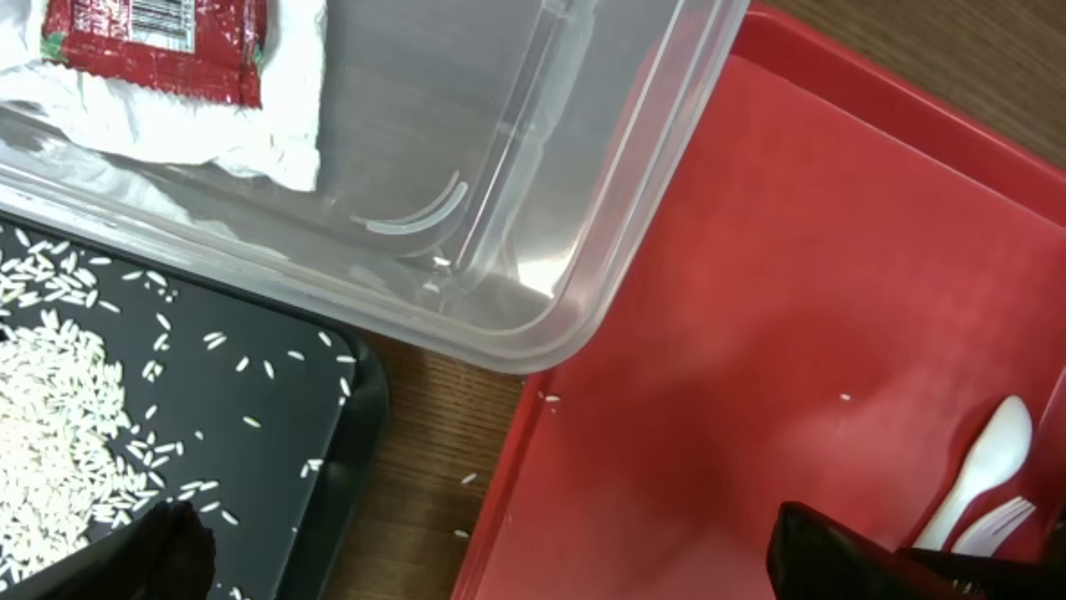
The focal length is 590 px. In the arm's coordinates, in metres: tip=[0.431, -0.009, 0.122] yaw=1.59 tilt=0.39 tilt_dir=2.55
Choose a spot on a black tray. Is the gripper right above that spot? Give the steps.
Black tray: pixel (292, 507)
Where the gripper would land: (406, 367)
Gap right in the image ≈ -0.044 m
Gap up in the image ≈ -0.051 m
Image right, in the arm's axes = (cos(yaw), sin(yaw)) = (cos(1.59), sin(1.59)) = (-0.019, 1.000)
Image up, in the arm's axes = (-sin(yaw), cos(yaw)) = (-1.000, -0.019)
Move = gap right · image right + gap up · image up = -0.044 · (-0.019, 1.000) + (-0.051) · (-1.000, -0.019) = (0.052, -0.043) m
New position = tip + move = (0.431, -0.009) + (0.052, -0.043) = (0.483, -0.052) m
Distance to move = √(0.052² + (-0.043)²) = 0.067 m
Lined up (within 0.02 m)? 0.067 ≥ 0.02, so no
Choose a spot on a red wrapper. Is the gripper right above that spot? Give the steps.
Red wrapper: pixel (179, 45)
Where the gripper would land: (406, 367)
Gap right in the image ≈ -0.069 m
Gap up in the image ≈ 0.105 m
Image right, in the arm's axes = (cos(yaw), sin(yaw)) = (cos(1.59), sin(1.59)) = (-0.019, 1.000)
Image up, in the arm's axes = (-sin(yaw), cos(yaw)) = (-1.000, -0.019)
Move = gap right · image right + gap up · image up = -0.069 · (-0.019, 1.000) + 0.105 · (-1.000, -0.019) = (-0.104, -0.071) m
New position = tip + move = (0.431, -0.009) + (-0.104, -0.071) = (0.327, -0.080) m
Distance to move = √((-0.104)² + (-0.071)²) = 0.126 m
Lined up (within 0.02 m)? 0.126 ≥ 0.02, so no
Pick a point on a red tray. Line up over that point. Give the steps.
Red tray: pixel (840, 312)
Where the gripper would land: (406, 367)
Gap right in the image ≈ 0.195 m
Gap up in the image ≈ 0.019 m
Image right, in the arm's axes = (cos(yaw), sin(yaw)) = (cos(1.59), sin(1.59)) = (-0.019, 1.000)
Image up, in the arm's axes = (-sin(yaw), cos(yaw)) = (-1.000, -0.019)
Move = gap right · image right + gap up · image up = 0.195 · (-0.019, 1.000) + 0.019 · (-1.000, -0.019) = (-0.023, 0.195) m
New position = tip + move = (0.431, -0.009) + (-0.023, 0.195) = (0.408, 0.186) m
Distance to move = √((-0.023)² + 0.195²) = 0.196 m
Already lined up (within 0.02 m)? 0.196 ≥ 0.02, so no
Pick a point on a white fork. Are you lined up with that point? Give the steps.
White fork: pixel (980, 541)
Where the gripper would land: (406, 367)
Gap right in the image ≈ 0.293 m
Gap up in the image ≈ -0.101 m
Image right, in the arm's axes = (cos(yaw), sin(yaw)) = (cos(1.59), sin(1.59)) = (-0.019, 1.000)
Image up, in the arm's axes = (-sin(yaw), cos(yaw)) = (-1.000, -0.019)
Move = gap right · image right + gap up · image up = 0.293 · (-0.019, 1.000) + (-0.101) · (-1.000, -0.019) = (0.095, 0.295) m
New position = tip + move = (0.431, -0.009) + (0.095, 0.295) = (0.526, 0.286) m
Distance to move = √(0.095² + 0.295²) = 0.310 m
Lined up (within 0.02 m)? 0.310 ≥ 0.02, so no
